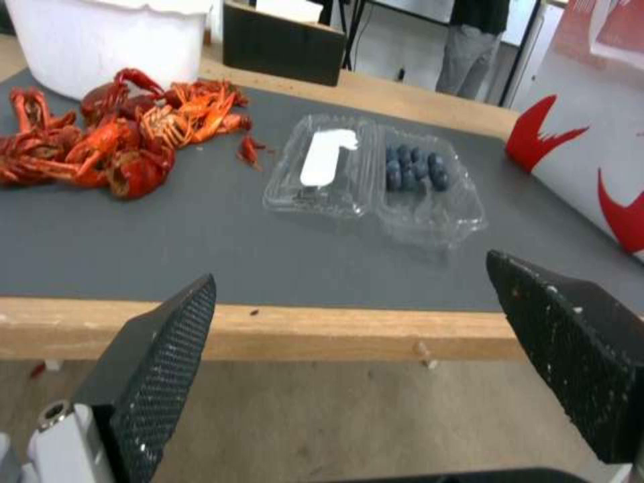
Query: closer to camera: the spot at (509, 236) or the spot at (593, 401)? Answer in a sentence.
Result: The spot at (593, 401) is closest.
Query: Tell me the distance from the viewpoint to the spot at (84, 78). Tell me briefly.
Result: Roughly 35cm.
Query: In this picture, how far from the camera is the spot at (424, 68)? Answer in a sentence.
Result: Its depth is about 301cm.
Query: Estimate the distance from the camera to the spot at (40, 339). Answer in a sentence.
Result: That's 19cm.
Query: Report the depth value at the spot at (566, 198). Answer in a sentence.
Result: It's about 49cm away.
Query: What's the z-distance of the spot at (563, 200) from the camera? Tell me briefly.
Result: Maybe 49cm.
